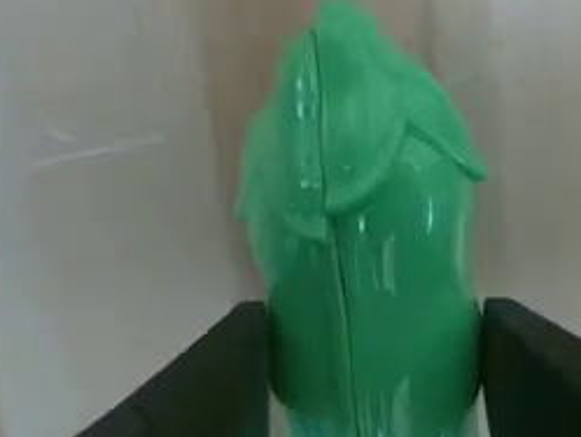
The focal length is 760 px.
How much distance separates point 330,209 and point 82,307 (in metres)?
0.05

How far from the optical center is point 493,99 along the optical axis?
11.5cm

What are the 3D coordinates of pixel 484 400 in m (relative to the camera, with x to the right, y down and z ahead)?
(0.026, 0.024, 0.102)

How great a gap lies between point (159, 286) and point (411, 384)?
0.156ft

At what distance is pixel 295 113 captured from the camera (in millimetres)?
94

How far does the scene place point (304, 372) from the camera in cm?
9.9

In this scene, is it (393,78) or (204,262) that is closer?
(393,78)

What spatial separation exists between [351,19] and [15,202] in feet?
0.20

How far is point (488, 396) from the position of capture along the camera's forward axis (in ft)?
0.33

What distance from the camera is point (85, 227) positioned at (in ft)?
0.40

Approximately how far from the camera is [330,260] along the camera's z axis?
0.09m

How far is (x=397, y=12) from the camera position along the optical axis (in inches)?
4.39

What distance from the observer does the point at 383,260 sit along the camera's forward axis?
0.09 meters

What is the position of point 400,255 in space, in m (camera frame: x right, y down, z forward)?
(0.013, 0.005, 0.093)

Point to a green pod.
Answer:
[360, 323]

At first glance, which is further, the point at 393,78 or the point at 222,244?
the point at 222,244

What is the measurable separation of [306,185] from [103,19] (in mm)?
44
